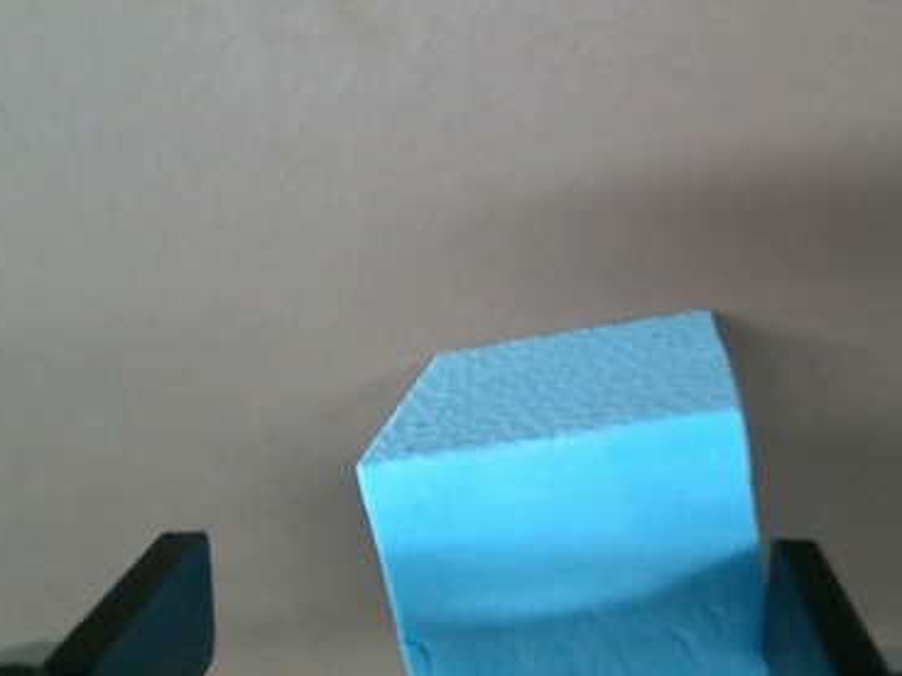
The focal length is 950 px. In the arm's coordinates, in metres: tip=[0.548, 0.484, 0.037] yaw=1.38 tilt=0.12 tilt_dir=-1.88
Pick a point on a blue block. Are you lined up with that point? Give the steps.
Blue block: at (584, 579)
Where the gripper would land: (497, 559)
Gap right in the picture ≈ 0.017 m
Gap up in the picture ≈ 0.008 m, after correcting for the viewing angle (in raw pixels, the point is below the landing spot)
Picture right, in the arm's axes = (cos(yaw), sin(yaw)) = (cos(1.38), sin(1.38)) = (0.190, 0.982)
Picture up, in the arm's axes = (-sin(yaw), cos(yaw)) = (-0.982, 0.190)
Move = gap right × picture right + gap up × picture up = 0.017 × (0.190, 0.982) + 0.008 × (-0.982, 0.190) = (-0.005, 0.018) m
New position = tip + move = (0.548, 0.484) + (-0.005, 0.018) = (0.543, 0.502) m
Length of the move = √((-0.005)² + 0.018²) = 0.019 m
Lined up (within 0.02 m)? 0.019 < 0.02, so yes
